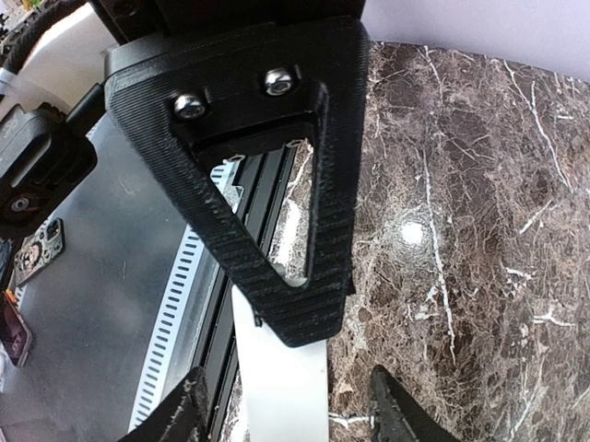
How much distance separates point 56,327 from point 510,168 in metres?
0.74

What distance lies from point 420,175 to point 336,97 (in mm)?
367

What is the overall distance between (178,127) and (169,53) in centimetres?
1.8

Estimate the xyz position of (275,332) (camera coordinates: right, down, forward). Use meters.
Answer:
(-0.003, 0.028, 0.075)

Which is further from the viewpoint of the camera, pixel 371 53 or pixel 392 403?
pixel 371 53

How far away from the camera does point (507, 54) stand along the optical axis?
0.45 m

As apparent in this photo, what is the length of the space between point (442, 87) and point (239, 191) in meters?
0.37

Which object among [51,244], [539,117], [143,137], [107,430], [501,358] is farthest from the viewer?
[51,244]

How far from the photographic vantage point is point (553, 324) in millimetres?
275

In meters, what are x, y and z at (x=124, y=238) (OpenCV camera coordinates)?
(-0.249, 0.025, 0.443)

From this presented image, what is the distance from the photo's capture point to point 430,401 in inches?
11.05

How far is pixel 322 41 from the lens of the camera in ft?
0.21

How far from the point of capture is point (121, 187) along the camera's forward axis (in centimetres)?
48.8

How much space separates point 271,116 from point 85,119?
0.211 ft

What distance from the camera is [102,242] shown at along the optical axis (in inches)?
17.72

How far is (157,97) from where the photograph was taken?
0.06 meters

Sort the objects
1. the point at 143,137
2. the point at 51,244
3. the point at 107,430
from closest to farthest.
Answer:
the point at 143,137
the point at 107,430
the point at 51,244

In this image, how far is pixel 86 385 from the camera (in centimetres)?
35.7

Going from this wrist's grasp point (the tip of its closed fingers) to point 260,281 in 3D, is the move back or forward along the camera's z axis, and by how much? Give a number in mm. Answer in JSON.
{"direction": "back", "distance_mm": 20}

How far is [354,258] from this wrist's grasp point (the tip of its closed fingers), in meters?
0.28

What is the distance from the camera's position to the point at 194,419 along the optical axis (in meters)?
0.08

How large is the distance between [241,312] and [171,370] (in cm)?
34.1

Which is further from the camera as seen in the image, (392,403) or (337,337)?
(337,337)

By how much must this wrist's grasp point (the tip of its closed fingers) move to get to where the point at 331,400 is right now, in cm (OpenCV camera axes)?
(4.9, 14.3, 21.2)

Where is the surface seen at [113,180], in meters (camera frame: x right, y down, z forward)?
(-0.306, -0.074, 0.500)

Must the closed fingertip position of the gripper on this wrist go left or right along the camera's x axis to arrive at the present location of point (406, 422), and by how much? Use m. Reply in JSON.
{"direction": "right", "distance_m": 0.028}

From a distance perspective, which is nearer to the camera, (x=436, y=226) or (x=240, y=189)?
(x=436, y=226)
